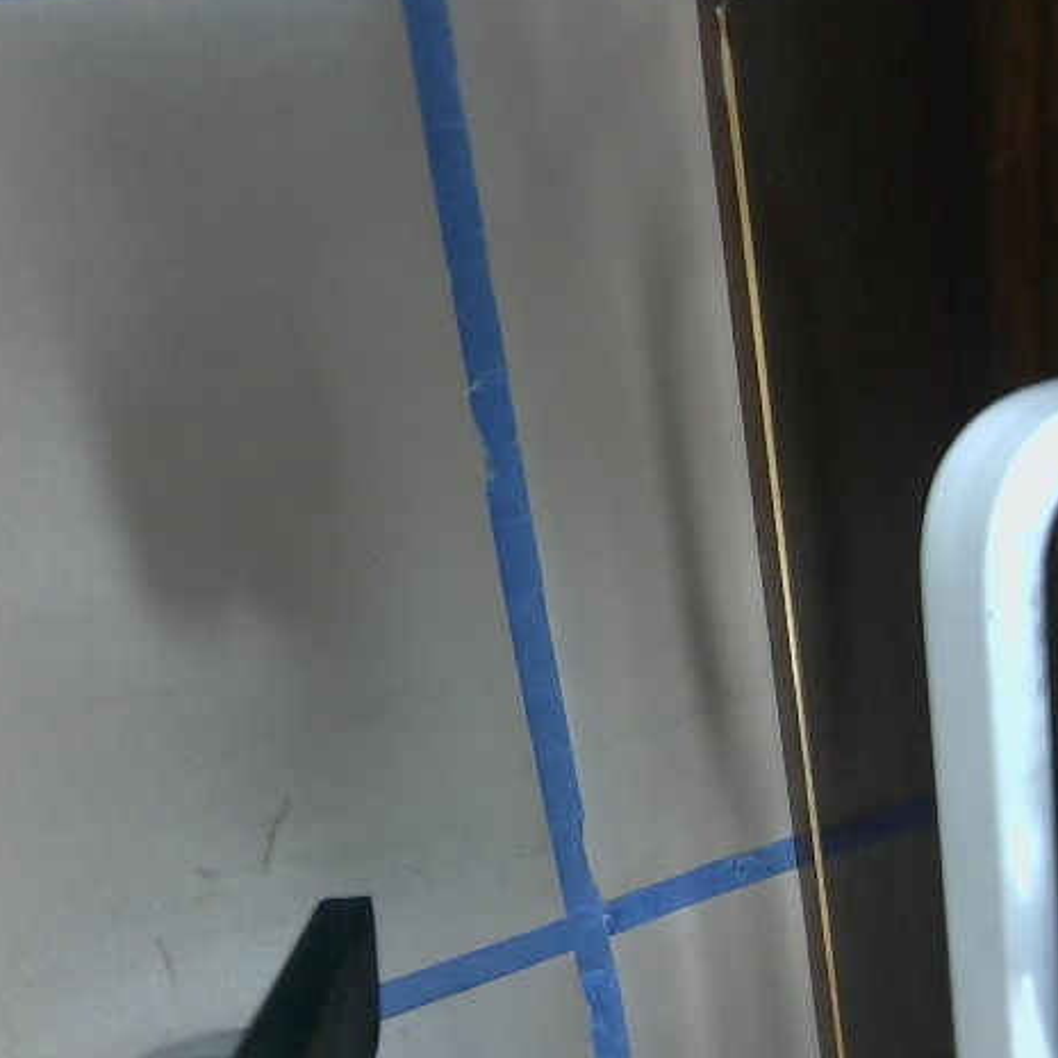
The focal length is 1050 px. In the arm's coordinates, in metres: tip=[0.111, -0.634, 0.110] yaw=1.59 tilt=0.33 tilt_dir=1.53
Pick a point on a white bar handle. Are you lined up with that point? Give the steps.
White bar handle: at (1004, 476)
Going straight down, the gripper lands at: (516, 713)
Gap right in the image ≈ 0.020 m
Gap up in the image ≈ 0.069 m
Image right, in the arm's axes = (cos(yaw), sin(yaw)) = (cos(1.59), sin(1.59)) = (-0.019, 1.000)
Image up, in the arm's axes = (-sin(yaw), cos(yaw)) = (-1.000, -0.019)
Move = gap right * image right + gap up * image up = 0.020 * (-0.019, 1.000) + 0.069 * (-1.000, -0.019) = (-0.069, 0.019) m
Goal = tip + move = (0.111, -0.634) + (-0.069, 0.019) = (0.042, -0.615) m
Length of the move = sqrt((-0.069)^2 + 0.019^2) = 0.072 m
Lined up (within 0.02 m)? 0.072 >= 0.02, so no
